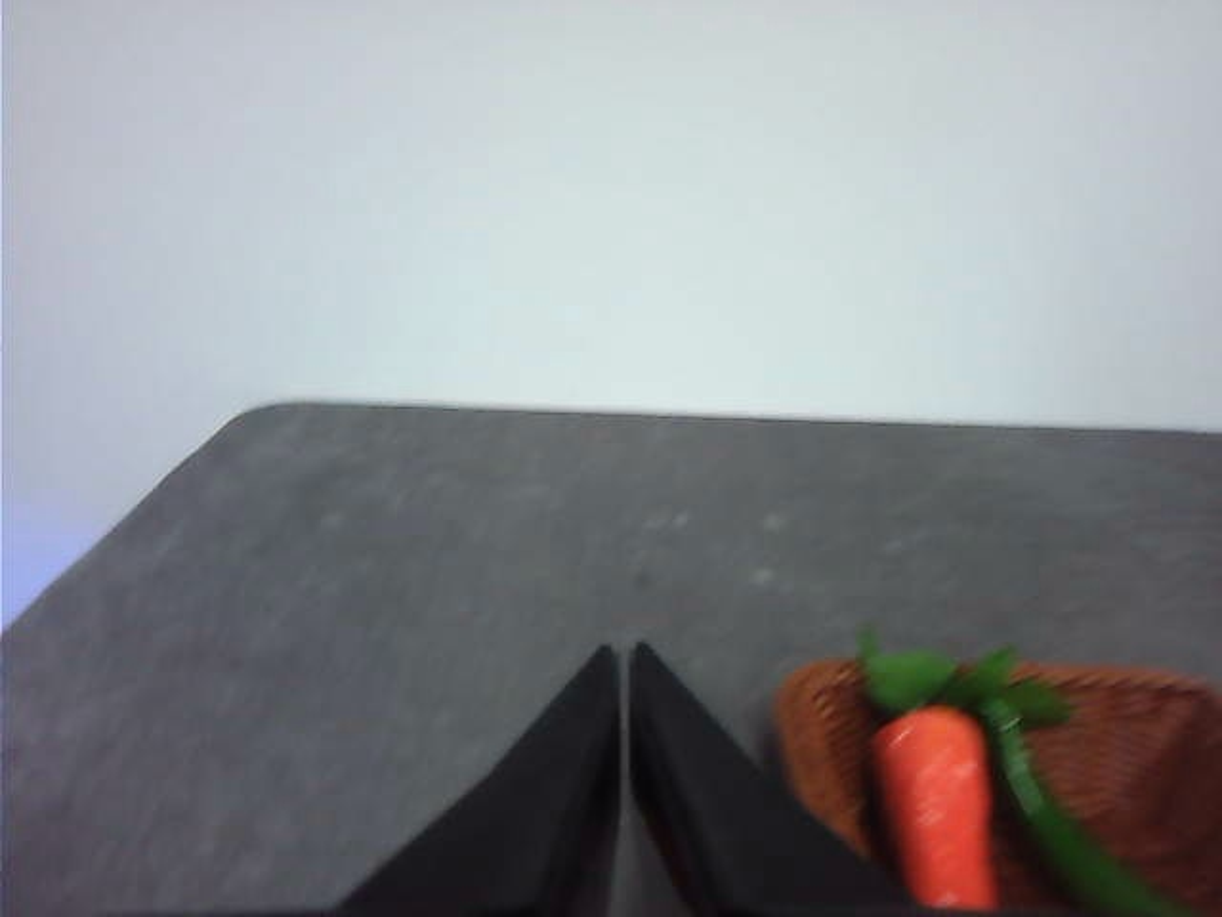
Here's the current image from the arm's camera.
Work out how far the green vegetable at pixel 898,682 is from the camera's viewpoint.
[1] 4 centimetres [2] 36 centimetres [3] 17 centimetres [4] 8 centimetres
2
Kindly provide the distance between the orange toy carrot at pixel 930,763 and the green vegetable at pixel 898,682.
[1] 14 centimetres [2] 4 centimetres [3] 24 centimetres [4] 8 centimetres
2
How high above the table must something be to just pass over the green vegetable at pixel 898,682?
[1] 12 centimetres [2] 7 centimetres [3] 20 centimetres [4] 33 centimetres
2
